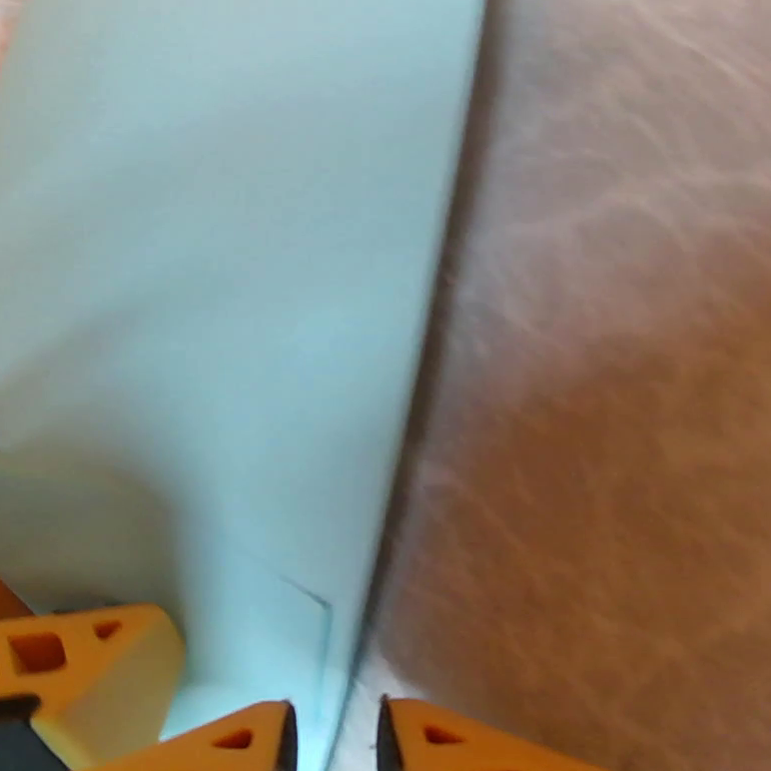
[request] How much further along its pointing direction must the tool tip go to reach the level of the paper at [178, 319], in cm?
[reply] 4.8 centimeters
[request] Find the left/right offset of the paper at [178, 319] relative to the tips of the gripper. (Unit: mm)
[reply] left by 27 millimeters
